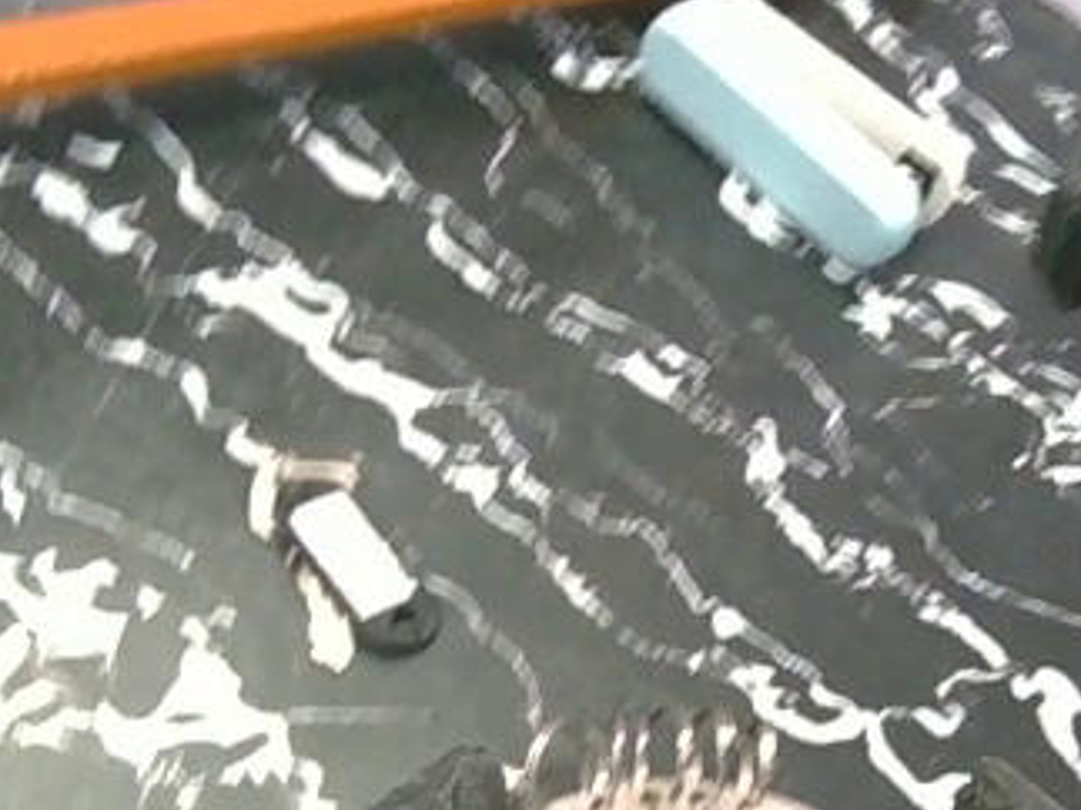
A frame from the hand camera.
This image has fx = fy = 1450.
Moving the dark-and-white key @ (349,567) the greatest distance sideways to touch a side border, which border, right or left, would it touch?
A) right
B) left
A)
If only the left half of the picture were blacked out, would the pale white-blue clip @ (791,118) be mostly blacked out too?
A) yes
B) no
B)
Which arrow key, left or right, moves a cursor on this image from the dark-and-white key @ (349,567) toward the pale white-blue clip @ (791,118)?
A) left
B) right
B)
